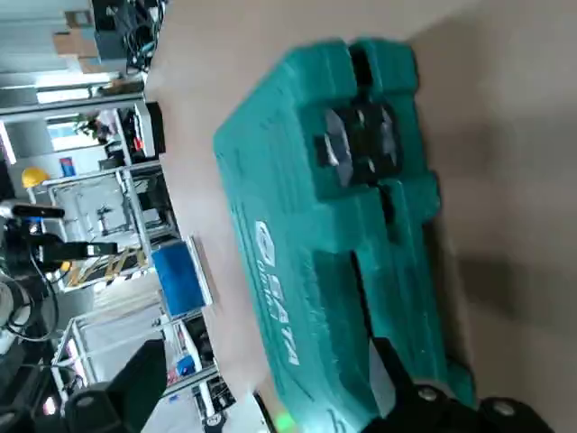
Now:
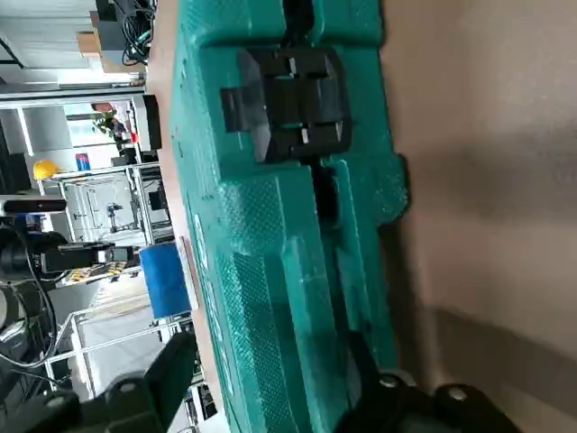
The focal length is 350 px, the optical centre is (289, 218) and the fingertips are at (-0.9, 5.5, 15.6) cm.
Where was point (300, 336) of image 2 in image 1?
[374, 309]
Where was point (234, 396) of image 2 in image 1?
[302, 365]
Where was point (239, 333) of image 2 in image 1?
[316, 311]
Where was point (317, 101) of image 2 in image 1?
[379, 141]
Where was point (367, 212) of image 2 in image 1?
[414, 216]
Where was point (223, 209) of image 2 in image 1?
[318, 222]
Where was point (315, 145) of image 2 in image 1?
[379, 172]
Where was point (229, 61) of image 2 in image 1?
[318, 115]
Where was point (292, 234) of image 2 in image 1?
[369, 237]
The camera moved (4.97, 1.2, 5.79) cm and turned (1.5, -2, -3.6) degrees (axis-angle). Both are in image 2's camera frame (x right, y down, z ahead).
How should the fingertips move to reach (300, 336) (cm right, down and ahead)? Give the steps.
Match in image 1: (374, 309)
Lens distortion: small
Without the rotation = (374, 309) rotated by (-1.5, 2, 3.6) degrees = (381, 325)
Disparity in x = 381 - 300 = 81 px
Pixels from centre = 381 - 289 = 92 px
Depth = (focal length * move right - pixels from centre * move ahead) / disparity = (350 * 4.97 - 92 * 5.79) / 81 = (1739.5 - 532.68) / 81 = 1206.82 / 81 = 14.9 cm
Right of the camera = (x - centre x) * depth / focal length = (300 - 289) * 14.9 / 350 = 0.5 cm
Down from the camera = (y - centre y) * depth / focal length = (336 - 218) * 14.9 / 350 = 5.0 cm
From the fingertips = (right, down, depth) - fingertips = (0.5, 5.0, 14.9) - (-0.9, 5.5, 15.6) = (1.4, -0.5, -0.7) cm
Is that point where the fingertips would close? yes
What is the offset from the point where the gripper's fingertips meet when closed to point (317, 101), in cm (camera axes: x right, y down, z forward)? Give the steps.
Match in image 1: (379, 141)
Lens distortion: small
Without the rotation = (379, 141) rotated by (-1.5, 2, 3.6) degrees = (396, 156)
Disparity in x = 396 - 317 = 79 px
Pixels from centre = 396 - 289 = 107 px
Depth = (focal length * move right - pixels from centre * move ahead) / disparity = (350 * 4.97 - 107 * 5.79) / 79 = (1739.5 - 619.53) / 79 = 1119.97 / 79 = 14.2 cm
Right of the camera = (x - centre x) * depth / focal length = (317 - 289) * 14.2 / 350 = 1.1 cm
Down from the camera = (y - centre y) * depth / focal length = (101 - 218) * 14.2 / 350 = -4.7 cm
From the fingertips = (right, down, depth) - fingertips = (1.1, -4.7, 14.2) - (-0.9, 5.5, 15.6) = (2.0, -10.2, -1.4) cm
Is that point where the fingertips would close? no
